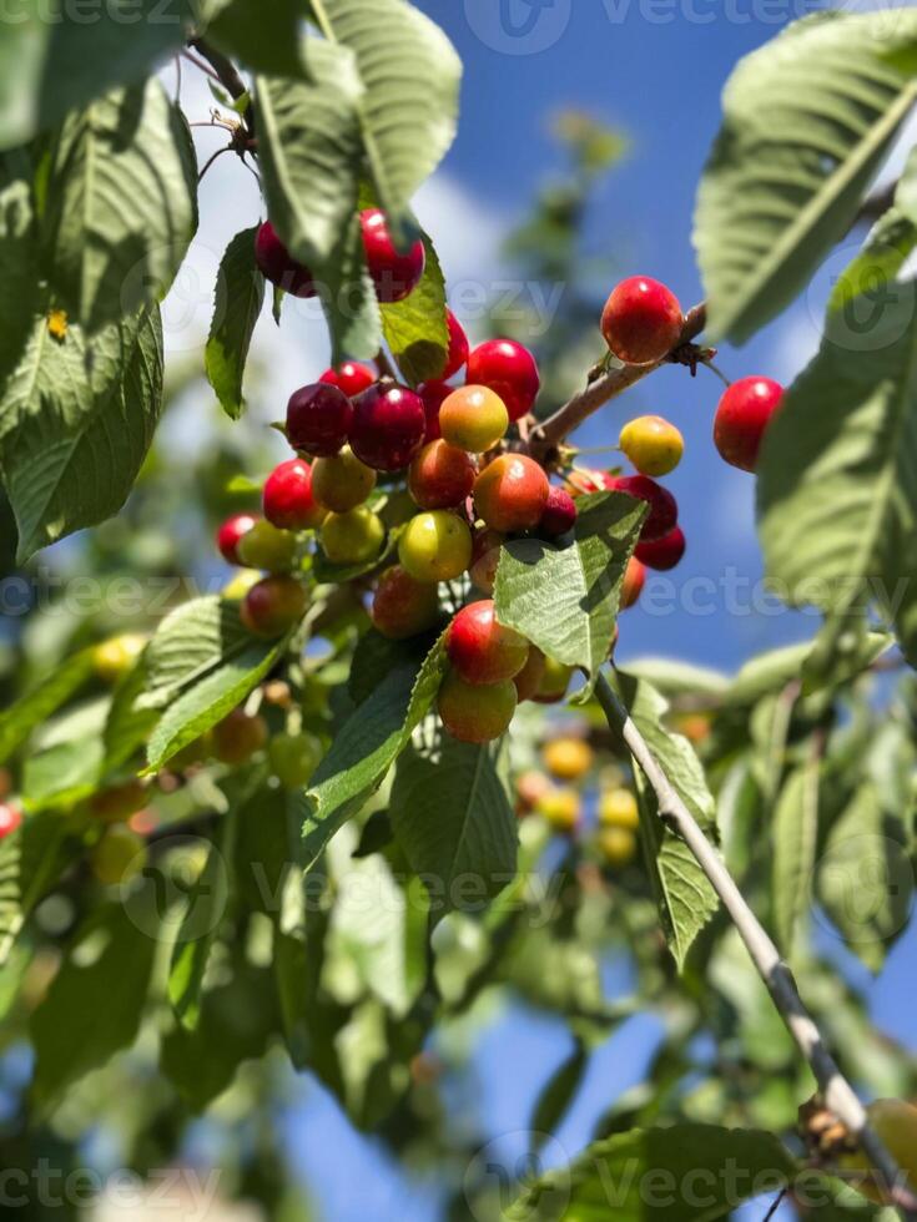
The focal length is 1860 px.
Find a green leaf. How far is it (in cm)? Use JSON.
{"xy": [655, 836], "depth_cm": 39.9}
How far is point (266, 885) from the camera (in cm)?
51.1
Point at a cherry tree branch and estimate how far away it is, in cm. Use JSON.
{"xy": [604, 393], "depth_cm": 41.2}
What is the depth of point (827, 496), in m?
0.29
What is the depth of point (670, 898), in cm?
38.8
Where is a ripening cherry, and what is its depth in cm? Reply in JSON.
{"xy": [745, 419], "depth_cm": 38.9}
